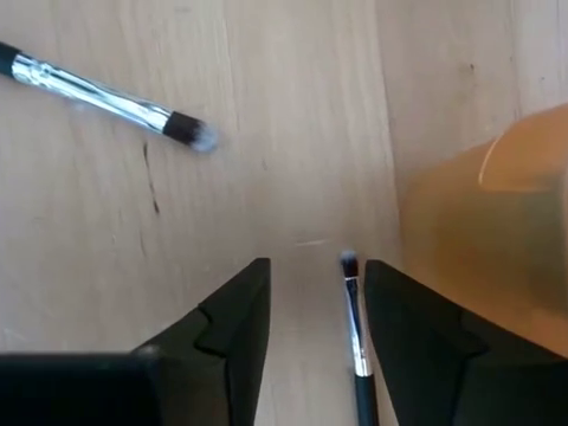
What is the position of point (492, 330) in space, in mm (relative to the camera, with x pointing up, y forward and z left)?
(-20, 65, -36)

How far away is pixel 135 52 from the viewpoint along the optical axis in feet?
0.300

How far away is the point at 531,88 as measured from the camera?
106mm

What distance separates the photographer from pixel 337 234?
0.331 ft

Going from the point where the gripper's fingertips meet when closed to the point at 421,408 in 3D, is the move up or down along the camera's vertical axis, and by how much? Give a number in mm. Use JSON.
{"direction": "down", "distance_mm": 20}

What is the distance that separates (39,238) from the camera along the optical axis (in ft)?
0.303

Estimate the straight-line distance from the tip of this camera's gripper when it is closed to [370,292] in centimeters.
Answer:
1.6

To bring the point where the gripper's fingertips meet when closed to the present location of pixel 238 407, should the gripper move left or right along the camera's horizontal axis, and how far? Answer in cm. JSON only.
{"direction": "left", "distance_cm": 1.9}

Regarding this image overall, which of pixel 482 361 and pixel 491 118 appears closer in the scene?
pixel 482 361

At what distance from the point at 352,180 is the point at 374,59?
3.2 cm

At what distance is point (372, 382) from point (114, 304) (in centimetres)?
7.2

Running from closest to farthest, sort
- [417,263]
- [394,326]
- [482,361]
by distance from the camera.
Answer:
[482,361], [394,326], [417,263]

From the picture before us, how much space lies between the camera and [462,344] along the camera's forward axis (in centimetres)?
6.1

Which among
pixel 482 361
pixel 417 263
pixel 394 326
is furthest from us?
pixel 417 263

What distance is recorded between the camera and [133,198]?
3.73 inches

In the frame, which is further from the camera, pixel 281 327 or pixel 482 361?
pixel 281 327

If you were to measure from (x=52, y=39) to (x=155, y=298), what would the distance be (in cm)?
6.6

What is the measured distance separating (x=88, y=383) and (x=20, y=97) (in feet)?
0.271

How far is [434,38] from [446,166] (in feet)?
0.113

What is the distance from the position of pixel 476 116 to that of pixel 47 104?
0.110 m

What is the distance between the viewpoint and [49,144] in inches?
3.59

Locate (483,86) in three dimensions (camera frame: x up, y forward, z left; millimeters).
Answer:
(35, 104, -55)

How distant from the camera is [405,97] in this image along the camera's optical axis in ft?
0.333

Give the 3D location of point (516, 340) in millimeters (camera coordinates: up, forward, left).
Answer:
(-21, 62, -38)

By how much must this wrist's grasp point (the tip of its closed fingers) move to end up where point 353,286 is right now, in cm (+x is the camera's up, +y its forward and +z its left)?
(-0.2, -0.6, -0.8)

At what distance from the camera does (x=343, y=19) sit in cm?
9.8

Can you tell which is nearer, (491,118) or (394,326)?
(394,326)
